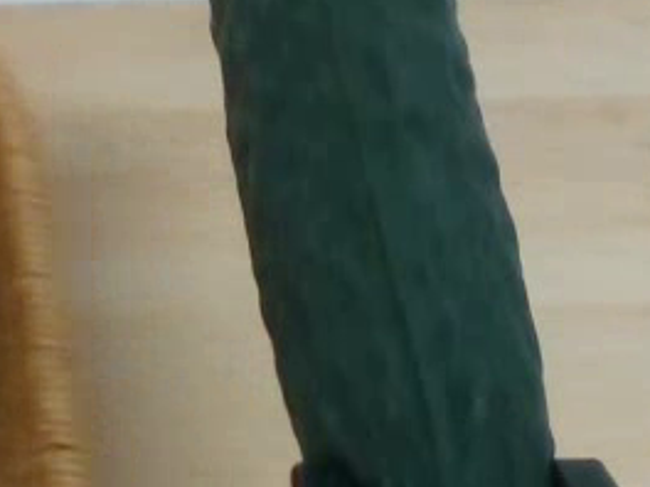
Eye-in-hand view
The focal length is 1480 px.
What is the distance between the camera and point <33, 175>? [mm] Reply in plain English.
From the lens, point <33, 175> is about 354 mm away.
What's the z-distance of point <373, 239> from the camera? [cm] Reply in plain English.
From the viewpoint of this photo, point <373, 239> is 18.8 cm away.
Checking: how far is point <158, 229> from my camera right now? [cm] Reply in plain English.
Looking through the camera, point <158, 229> is about 43.5 cm away.
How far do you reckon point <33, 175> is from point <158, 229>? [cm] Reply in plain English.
The distance of point <33, 175> from point <158, 229> is about 8.5 cm.
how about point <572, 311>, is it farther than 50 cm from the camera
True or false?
False.
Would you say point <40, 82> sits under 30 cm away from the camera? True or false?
False.
